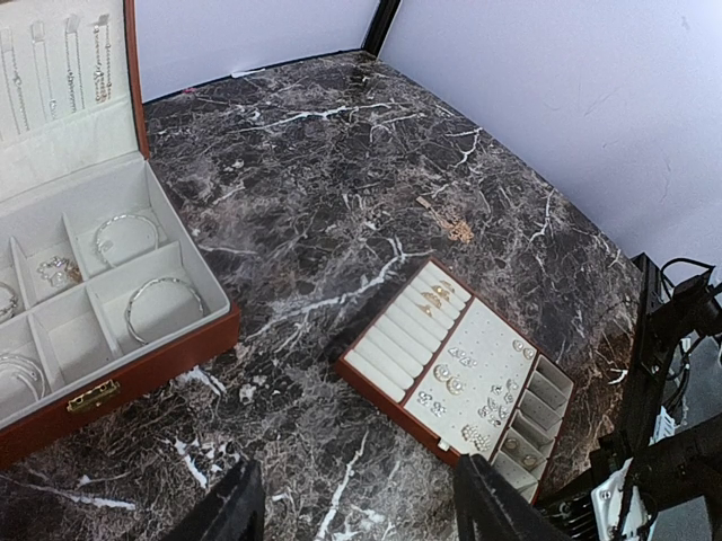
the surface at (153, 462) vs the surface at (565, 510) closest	The surface at (565, 510)
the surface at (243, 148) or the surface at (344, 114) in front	The surface at (243, 148)
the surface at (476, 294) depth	37.5 centimetres
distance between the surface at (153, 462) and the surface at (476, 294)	32.4 centimetres
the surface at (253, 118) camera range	46.9 centimetres
